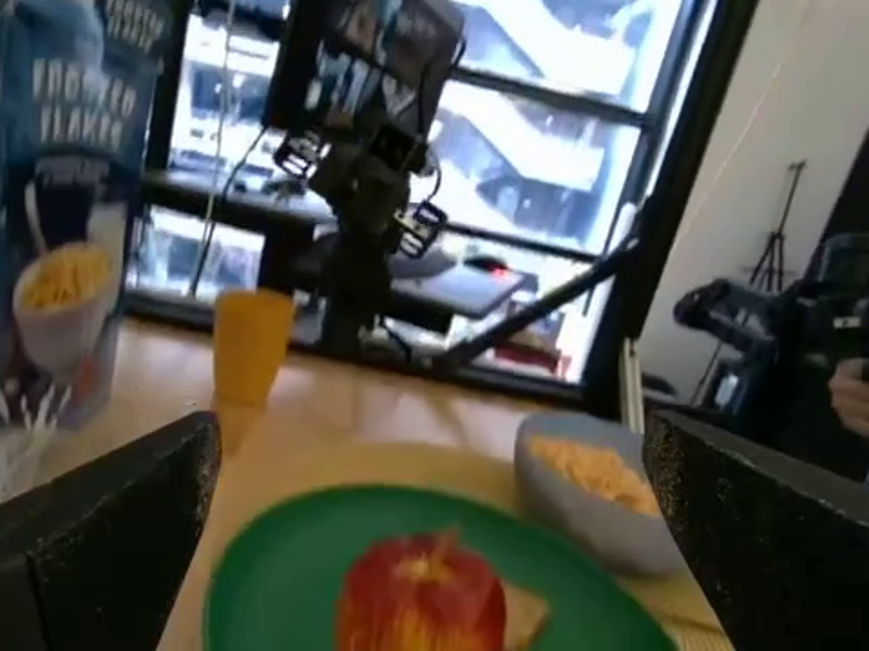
[INFO] closest to fingertips between the red apple and the green plate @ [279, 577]: The red apple
